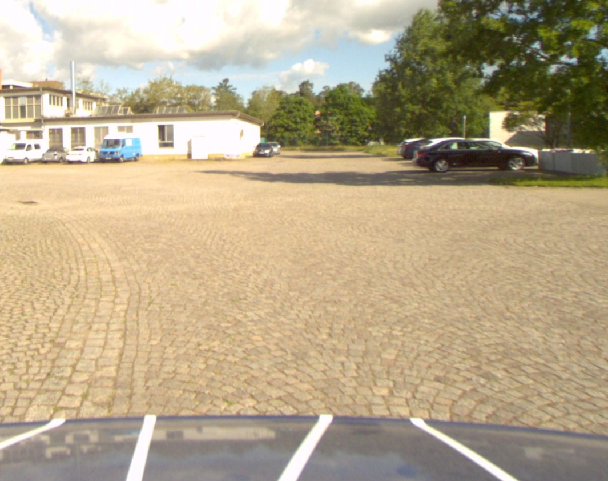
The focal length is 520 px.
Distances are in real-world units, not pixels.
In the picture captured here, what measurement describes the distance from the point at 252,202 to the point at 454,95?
34148 millimetres

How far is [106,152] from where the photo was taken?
3881 centimetres

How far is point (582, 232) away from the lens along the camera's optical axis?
394 inches

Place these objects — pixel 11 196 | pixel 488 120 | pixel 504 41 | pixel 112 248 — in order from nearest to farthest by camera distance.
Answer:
pixel 112 248
pixel 11 196
pixel 504 41
pixel 488 120

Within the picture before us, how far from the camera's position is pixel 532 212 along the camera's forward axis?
12.4 m

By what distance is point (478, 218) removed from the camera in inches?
451

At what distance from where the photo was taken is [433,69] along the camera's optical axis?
42904mm

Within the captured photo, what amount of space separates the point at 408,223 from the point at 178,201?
6.00m

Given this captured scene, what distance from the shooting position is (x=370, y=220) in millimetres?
10947

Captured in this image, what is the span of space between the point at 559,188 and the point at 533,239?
866 cm

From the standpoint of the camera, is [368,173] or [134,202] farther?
[368,173]

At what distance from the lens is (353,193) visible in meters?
16.2

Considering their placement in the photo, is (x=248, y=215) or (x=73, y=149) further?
(x=73, y=149)

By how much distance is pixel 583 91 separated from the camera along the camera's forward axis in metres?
16.3

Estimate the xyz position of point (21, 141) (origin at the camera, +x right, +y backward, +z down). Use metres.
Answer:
(-24.10, -39.62, -8.15)

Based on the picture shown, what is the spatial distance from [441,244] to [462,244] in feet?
0.97

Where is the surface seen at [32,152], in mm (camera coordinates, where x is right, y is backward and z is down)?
(-23037, -39685, -7124)

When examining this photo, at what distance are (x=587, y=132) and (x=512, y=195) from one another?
3.83 meters

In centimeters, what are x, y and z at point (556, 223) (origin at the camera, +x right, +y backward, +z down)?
(421, -1104, -43)

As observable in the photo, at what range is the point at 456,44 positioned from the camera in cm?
1675

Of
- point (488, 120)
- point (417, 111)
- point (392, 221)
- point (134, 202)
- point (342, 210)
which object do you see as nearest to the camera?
point (392, 221)

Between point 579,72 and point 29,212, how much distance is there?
15243 mm

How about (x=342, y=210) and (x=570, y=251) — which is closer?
(x=570, y=251)
